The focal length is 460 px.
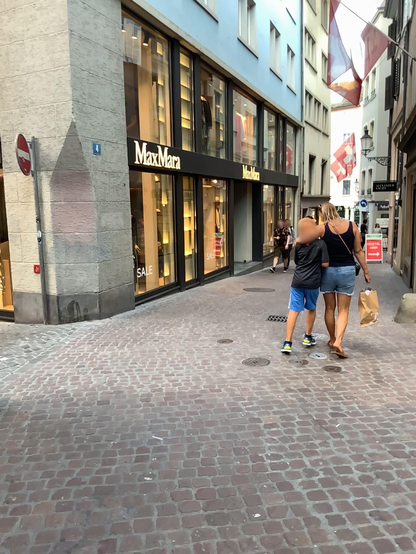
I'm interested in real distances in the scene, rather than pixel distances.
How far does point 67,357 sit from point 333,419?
9.51 ft

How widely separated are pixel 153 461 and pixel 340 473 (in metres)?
1.04

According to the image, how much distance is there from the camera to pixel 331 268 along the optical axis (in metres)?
4.85

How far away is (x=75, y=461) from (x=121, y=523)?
2.25ft

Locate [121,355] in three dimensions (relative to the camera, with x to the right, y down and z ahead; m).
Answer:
(-0.92, 0.90, 4.96)

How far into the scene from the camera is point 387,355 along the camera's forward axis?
481cm

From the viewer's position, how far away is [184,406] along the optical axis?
3.51 meters

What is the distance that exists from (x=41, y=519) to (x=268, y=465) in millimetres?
1213

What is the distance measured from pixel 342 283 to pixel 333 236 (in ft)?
1.67

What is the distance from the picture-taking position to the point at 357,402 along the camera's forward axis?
3543mm

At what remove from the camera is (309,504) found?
2.24 m

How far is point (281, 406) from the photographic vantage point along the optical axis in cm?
349

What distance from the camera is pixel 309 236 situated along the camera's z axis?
4848 mm

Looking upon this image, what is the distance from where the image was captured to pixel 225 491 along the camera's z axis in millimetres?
2357

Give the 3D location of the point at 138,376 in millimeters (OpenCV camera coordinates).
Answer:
(-627, 969, 4230)

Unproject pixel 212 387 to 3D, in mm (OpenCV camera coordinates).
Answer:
(45, 997, 3947)

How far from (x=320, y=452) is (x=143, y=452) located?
106cm

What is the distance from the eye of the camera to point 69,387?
3.96m
